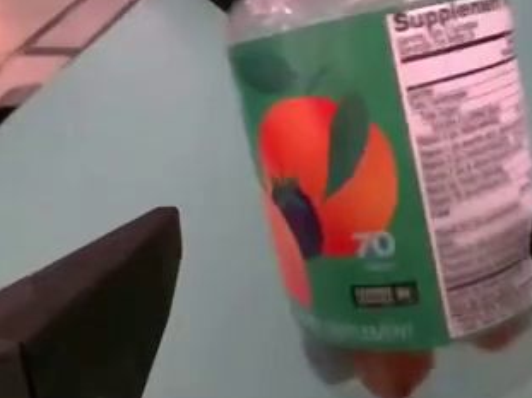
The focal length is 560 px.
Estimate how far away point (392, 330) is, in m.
0.108
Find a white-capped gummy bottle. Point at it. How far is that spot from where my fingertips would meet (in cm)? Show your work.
Where the fingertips would meet: pixel (354, 229), depth ~ 10.9 cm
White-capped gummy bottle: pixel (373, 53), depth ~ 9.8 cm
Forward = object depth - fingertip depth = 9.8 - 10.9 = -1.1 cm
Right of the fingertips ~ 0.2 cm
Down from the fingertips ~ -3.3 cm
Total distance = sqrt(forward**2 + right**2 + down**2) = sqrt((-1.1)**2 + 0.2**2 + (-3.3)**2) = 3.5 cm
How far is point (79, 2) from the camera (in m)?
2.662
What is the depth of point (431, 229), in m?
0.102
